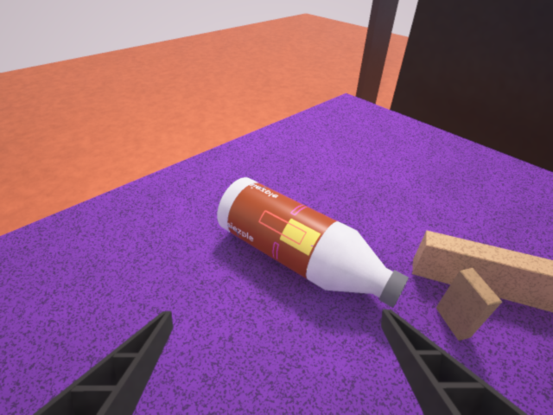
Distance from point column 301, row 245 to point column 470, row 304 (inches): 5.7
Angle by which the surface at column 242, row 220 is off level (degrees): 61
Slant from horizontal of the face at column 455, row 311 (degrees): 90
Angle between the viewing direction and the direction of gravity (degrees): 48
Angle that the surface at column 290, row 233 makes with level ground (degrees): 40
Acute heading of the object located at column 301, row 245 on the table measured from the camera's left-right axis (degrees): 37
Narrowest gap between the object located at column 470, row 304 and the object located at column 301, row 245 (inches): 1.4
